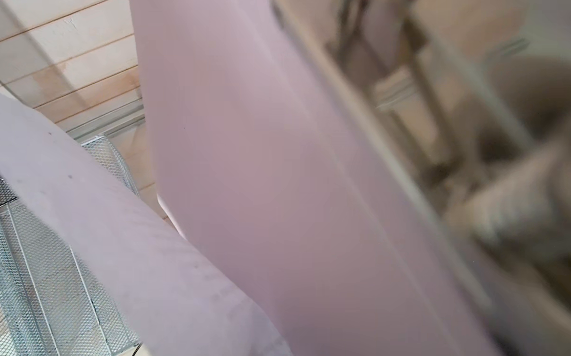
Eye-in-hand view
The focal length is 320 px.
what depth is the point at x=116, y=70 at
54.6 cm
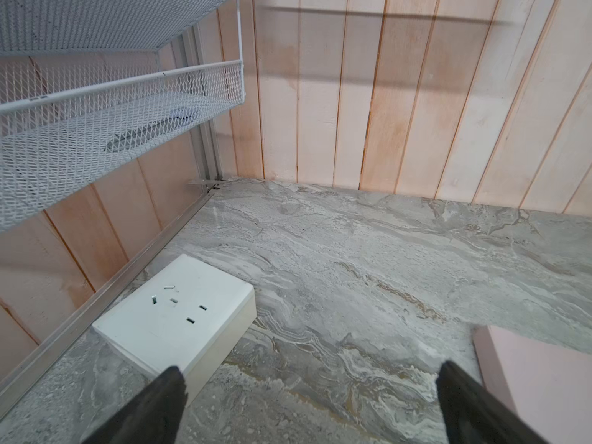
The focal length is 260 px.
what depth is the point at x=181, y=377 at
9.3 cm
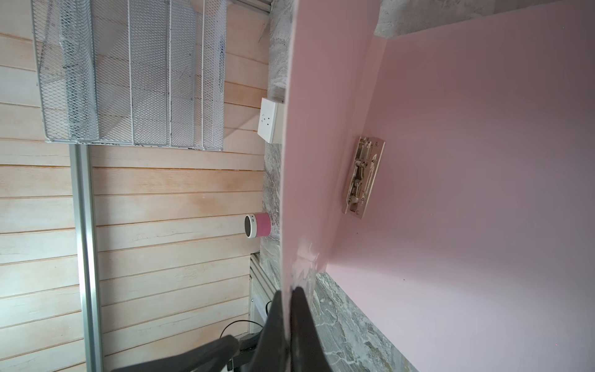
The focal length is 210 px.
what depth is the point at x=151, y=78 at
50.3 cm
